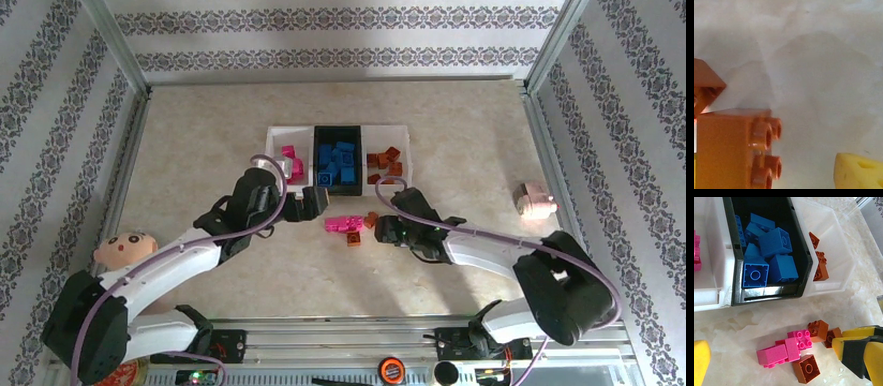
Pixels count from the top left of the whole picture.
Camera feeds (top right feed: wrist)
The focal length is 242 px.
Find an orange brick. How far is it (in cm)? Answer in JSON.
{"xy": [731, 161], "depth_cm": 8.0}
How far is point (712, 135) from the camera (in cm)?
8.2
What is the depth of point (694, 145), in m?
0.12
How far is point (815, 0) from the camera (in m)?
0.11
